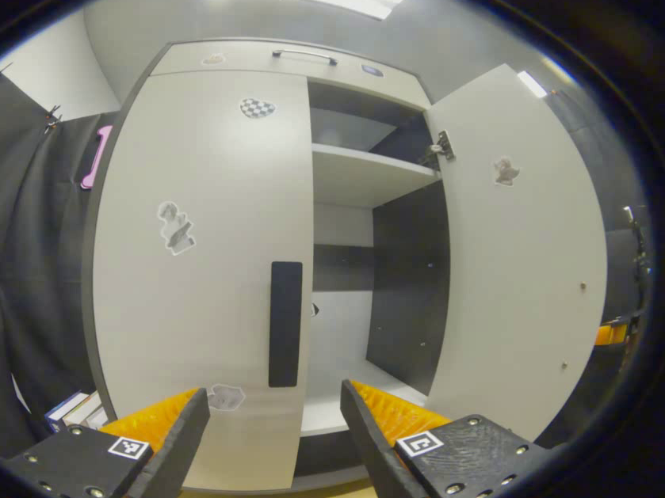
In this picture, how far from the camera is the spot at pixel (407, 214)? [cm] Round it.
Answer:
approximately 53cm
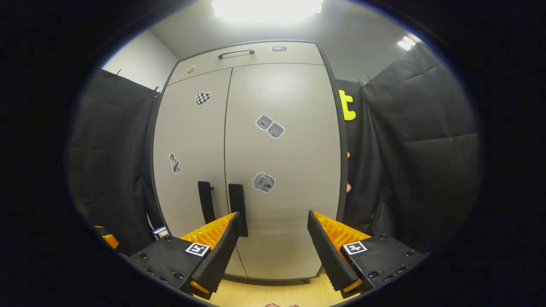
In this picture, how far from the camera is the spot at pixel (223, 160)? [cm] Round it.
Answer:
approximately 28cm
